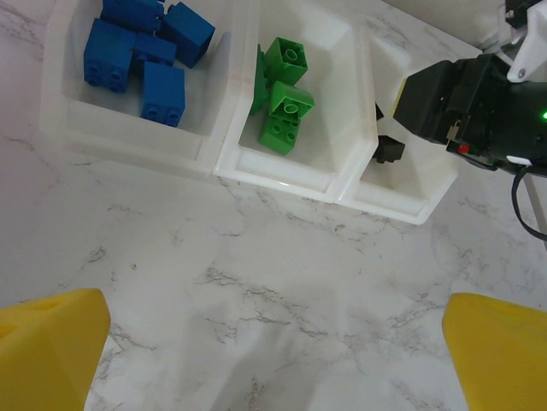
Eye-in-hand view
Question: To hide the blue brick at pixel (111, 43), which half of the photo should you cover, the right or left?
Answer: left

Question: If the photo were cut vertically halfway between the blue brick at pixel (111, 43) and the green lego at pixel (285, 56), would the green lego at pixel (285, 56) be on the left or right piece?
Answer: right

